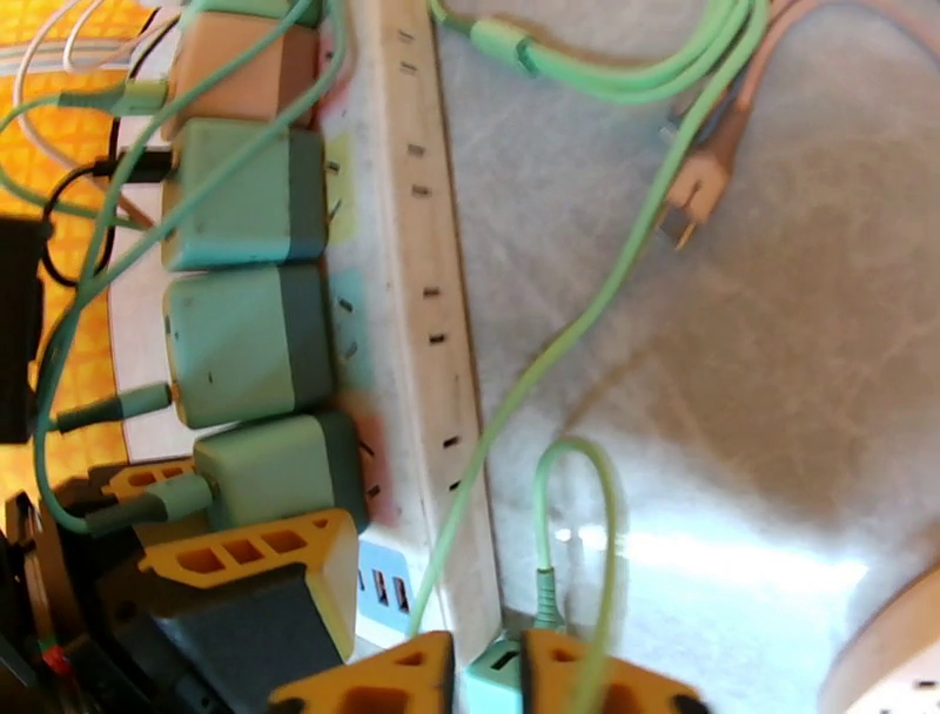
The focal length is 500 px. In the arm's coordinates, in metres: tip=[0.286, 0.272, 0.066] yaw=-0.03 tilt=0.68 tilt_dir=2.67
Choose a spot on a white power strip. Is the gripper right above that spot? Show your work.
White power strip: pixel (393, 256)
Where the gripper would land: (608, 524)
Error right in the image ≈ -0.053 m
Error up in the image ≈ 0.073 m
Image right, in the arm's axes = (cos(yaw), sin(yaw)) = (cos(-0.03), sin(-0.03)) = (1.000, -0.030)
Image up, in the arm's axes = (-sin(yaw), cos(yaw)) = (0.030, 1.000)
Move = error right * image right + error up * image up = -0.053 * (1.000, -0.030) + 0.073 * (0.030, 1.000) = (-0.051, 0.075) m
Goal = tip + move = (0.286, 0.272) + (-0.051, 0.075) = (0.235, 0.347) m
Distance to move = sqrt((-0.051)^2 + 0.075^2) = 0.091 m
Lined up (within 0.02 m)? 0.091 >= 0.02, so no
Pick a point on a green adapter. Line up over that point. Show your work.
Green adapter: pixel (246, 330)
Where the gripper would land: (608, 524)
Error right in the image ≈ -0.083 m
Error up in the image ≈ 0.056 m
Image right, in the arm's axes = (cos(yaw), sin(yaw)) = (cos(-0.03), sin(-0.03)) = (1.000, -0.030)
Image up, in the arm's axes = (-sin(yaw), cos(yaw)) = (0.030, 1.000)
Move = error right * image right + error up * image up = -0.083 * (1.000, -0.030) + 0.056 * (0.030, 1.000) = (-0.081, 0.058) m
Goal = tip + move = (0.286, 0.272) + (-0.081, 0.058) = (0.205, 0.330) m
Distance to move = sqrt((-0.081)^2 + 0.058^2) = 0.100 m
Lined up before moving (within 0.02 m)? 0.100 >= 0.02, so no
